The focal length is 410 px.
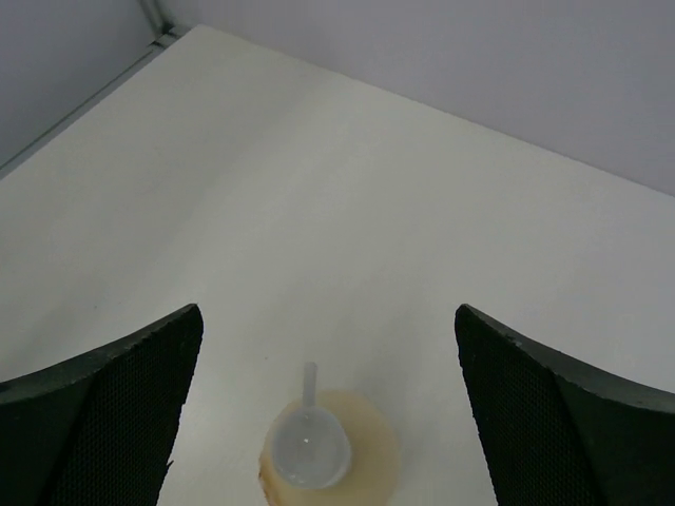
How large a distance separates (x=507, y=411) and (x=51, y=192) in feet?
1.850

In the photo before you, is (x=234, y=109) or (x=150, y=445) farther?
(x=234, y=109)

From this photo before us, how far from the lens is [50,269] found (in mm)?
438

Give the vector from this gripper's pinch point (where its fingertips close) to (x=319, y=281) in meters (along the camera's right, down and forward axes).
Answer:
(-0.014, 0.005, 0.255)

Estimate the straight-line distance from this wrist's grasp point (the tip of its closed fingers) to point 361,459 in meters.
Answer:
0.104

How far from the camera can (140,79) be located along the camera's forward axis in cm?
59.2

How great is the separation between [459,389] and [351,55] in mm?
414

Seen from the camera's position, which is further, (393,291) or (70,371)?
(393,291)

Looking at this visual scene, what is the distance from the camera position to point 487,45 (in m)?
0.408

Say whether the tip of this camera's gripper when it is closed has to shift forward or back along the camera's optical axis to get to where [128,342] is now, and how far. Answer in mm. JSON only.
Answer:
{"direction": "back", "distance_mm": 43}

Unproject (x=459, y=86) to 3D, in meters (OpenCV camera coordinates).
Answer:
(0.137, -0.191, 0.463)

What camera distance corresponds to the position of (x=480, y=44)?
0.412 meters

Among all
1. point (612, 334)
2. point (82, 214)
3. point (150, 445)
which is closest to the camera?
point (150, 445)

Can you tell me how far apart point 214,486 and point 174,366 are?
251 millimetres

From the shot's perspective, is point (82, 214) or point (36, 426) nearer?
point (36, 426)

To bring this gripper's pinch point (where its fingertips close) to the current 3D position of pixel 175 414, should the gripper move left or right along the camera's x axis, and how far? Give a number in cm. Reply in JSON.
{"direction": "left", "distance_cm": 4.6}

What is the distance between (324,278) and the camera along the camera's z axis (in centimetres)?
40.4

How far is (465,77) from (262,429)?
41.1 cm

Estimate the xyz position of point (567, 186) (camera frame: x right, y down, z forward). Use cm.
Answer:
(24.4, -7.5, 43.4)

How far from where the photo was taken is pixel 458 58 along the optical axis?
0.438 meters

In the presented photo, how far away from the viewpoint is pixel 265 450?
0.732 ft

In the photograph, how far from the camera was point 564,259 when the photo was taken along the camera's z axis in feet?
1.290

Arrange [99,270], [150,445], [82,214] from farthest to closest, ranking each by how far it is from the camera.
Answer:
[82,214], [99,270], [150,445]

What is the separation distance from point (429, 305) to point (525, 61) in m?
0.255

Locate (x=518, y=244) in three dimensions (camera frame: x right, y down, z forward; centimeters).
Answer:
(17.8, -1.2, 40.6)

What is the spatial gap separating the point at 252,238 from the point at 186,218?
8.4 cm

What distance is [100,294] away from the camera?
0.417 m
